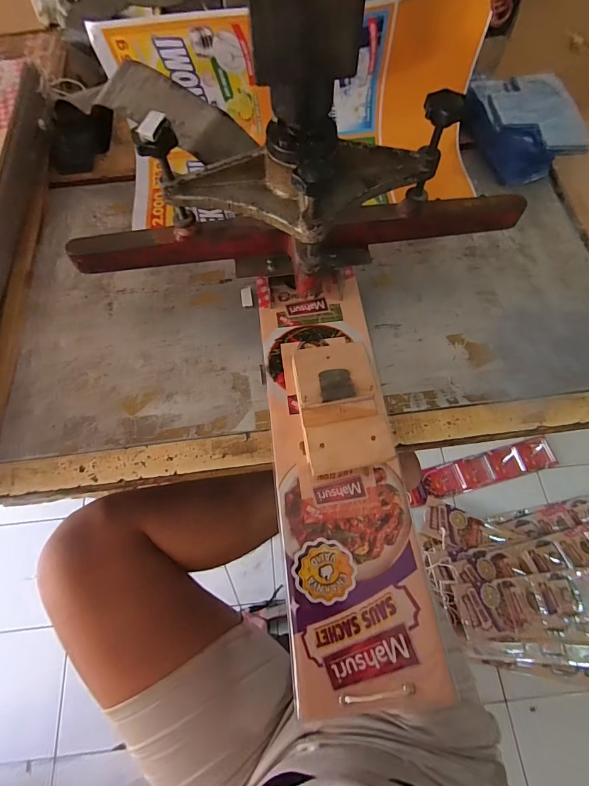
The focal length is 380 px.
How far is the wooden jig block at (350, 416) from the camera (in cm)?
38.5
